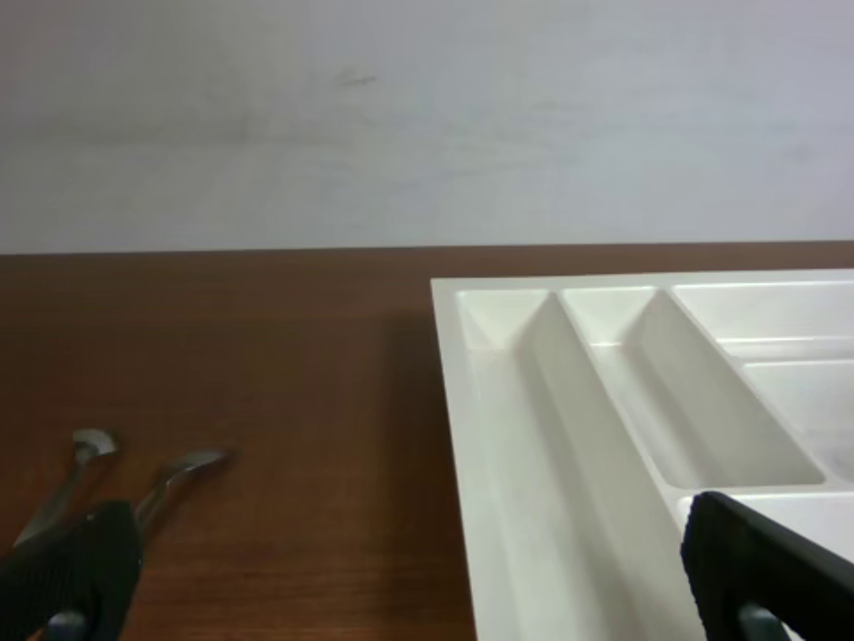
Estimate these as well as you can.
| the tray near x=831, y=364 offset from the jaw tips along pointing direction | 29.4 cm |
| the slim metal utensil near x=96, y=444 distance from lens | 35.4 cm |
| sideways alignment to the tray near x=831, y=364 | right: 30.5 cm |
| required lateral move for the slim metal utensil near x=96, y=444 | left |
